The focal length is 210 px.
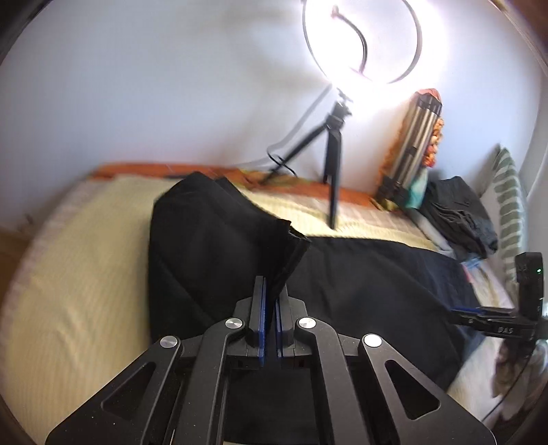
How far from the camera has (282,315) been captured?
0.269ft

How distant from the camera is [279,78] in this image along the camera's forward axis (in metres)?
0.32

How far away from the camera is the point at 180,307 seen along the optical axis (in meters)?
0.13

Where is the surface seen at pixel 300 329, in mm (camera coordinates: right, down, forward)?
(11, 39, 72)

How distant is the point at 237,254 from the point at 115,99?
1.376ft

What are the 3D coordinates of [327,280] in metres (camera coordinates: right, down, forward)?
(0.067, 0.064, 0.236)

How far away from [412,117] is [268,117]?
1.075ft

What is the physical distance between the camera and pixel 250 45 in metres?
0.27

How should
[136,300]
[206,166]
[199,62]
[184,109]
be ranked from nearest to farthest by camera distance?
[136,300] → [199,62] → [184,109] → [206,166]

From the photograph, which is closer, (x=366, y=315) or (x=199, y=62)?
(x=366, y=315)

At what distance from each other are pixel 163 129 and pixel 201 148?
0.302 ft

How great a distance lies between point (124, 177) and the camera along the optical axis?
0.31 m

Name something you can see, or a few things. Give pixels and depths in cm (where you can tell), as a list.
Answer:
- lit ring light [359, 38]
- pants [212, 239]: 15.6 cm
- folded metal stand [414, 143]: 36.3 cm

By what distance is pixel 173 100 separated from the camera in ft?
1.03

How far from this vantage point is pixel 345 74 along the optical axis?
0.23 m

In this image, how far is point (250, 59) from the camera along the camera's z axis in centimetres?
28.4

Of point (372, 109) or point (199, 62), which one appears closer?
point (199, 62)

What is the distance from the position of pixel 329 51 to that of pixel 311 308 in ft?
1.05
